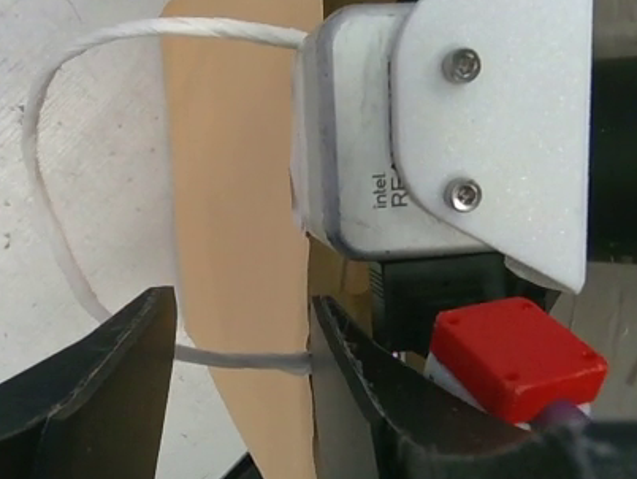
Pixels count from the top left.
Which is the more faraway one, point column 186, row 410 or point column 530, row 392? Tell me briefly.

Point column 186, row 410 is deeper.

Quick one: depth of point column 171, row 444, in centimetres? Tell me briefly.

Estimated at 41.5 cm.

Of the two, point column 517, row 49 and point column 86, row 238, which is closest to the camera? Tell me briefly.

The nearer one is point column 517, row 49.

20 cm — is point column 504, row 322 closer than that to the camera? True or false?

True.

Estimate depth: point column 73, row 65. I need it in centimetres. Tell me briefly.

About 37.1 cm from the camera.

